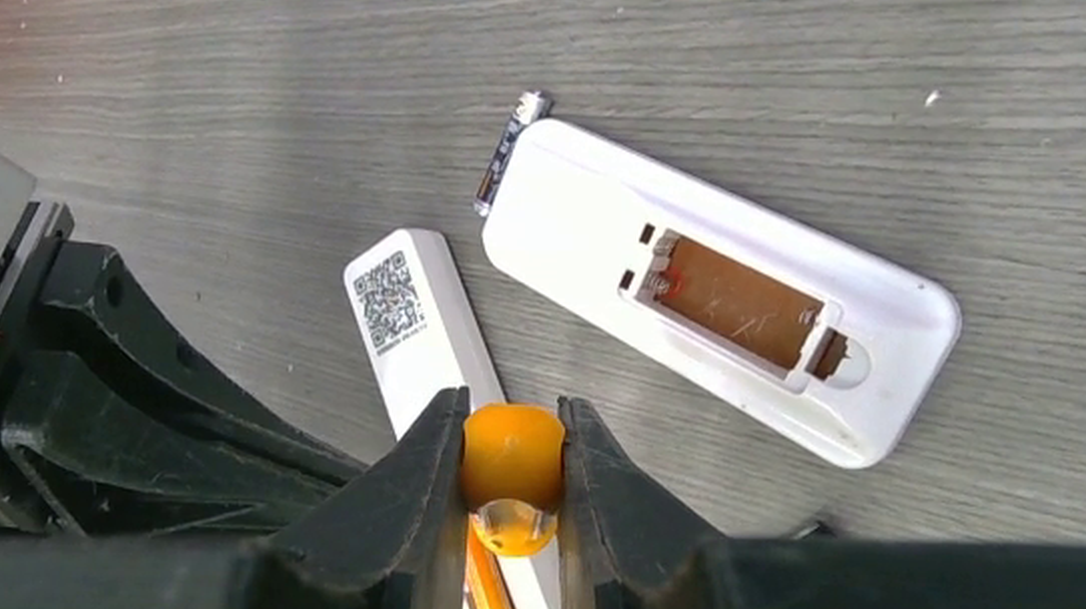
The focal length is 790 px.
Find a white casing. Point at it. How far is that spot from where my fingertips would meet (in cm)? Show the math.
Where the fingertips would meet: pixel (513, 408), depth ≈ 14.9 cm
White casing: pixel (576, 203), depth ≈ 22.3 cm
Ahead = object depth − fingertip depth = 22.3 − 14.9 = 7.4 cm
Right of the fingertips ≈ 1.6 cm
Down from the fingertips ≈ -4.9 cm
Total distance = √(ahead² + right² + down²) = √(7.4² + 1.6² + (-4.9)²) = 9.0 cm
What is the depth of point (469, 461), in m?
0.113
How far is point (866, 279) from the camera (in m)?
0.182
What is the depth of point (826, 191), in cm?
20.3
